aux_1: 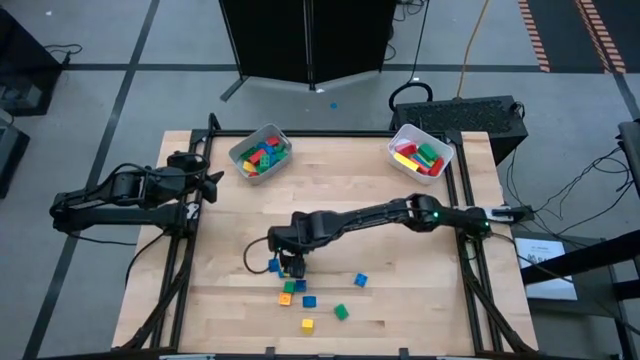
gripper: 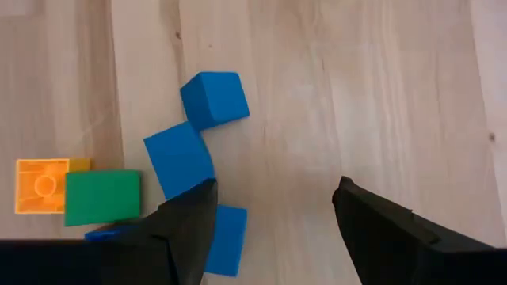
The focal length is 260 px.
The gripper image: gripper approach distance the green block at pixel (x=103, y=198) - 1.1 inches
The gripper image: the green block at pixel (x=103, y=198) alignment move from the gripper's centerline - 3.7 inches to the left; 0.9 inches down
